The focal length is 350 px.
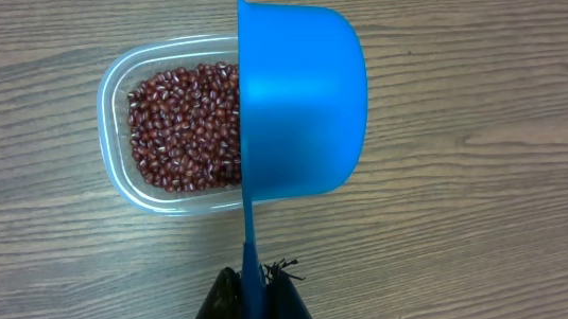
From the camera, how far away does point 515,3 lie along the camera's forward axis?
1.241 feet

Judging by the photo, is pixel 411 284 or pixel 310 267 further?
pixel 411 284

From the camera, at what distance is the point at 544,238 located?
38.7 cm

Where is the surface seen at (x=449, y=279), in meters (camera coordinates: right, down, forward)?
(0.169, 0.123, 0.360)

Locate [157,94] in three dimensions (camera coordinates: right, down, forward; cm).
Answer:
(-9.3, -4.7, 24.7)

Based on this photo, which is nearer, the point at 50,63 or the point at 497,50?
the point at 50,63

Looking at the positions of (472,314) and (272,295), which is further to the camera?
(472,314)

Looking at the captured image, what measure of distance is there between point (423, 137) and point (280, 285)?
0.31 meters

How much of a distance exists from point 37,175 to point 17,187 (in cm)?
1.8

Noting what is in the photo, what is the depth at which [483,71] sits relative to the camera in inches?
14.52

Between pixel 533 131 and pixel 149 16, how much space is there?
40.6cm

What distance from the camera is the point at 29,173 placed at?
265 millimetres

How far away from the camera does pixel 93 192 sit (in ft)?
0.91

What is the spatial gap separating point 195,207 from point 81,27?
0.608ft

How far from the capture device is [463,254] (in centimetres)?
36.3

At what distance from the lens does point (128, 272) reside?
0.28 meters

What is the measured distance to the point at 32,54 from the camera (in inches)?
10.47
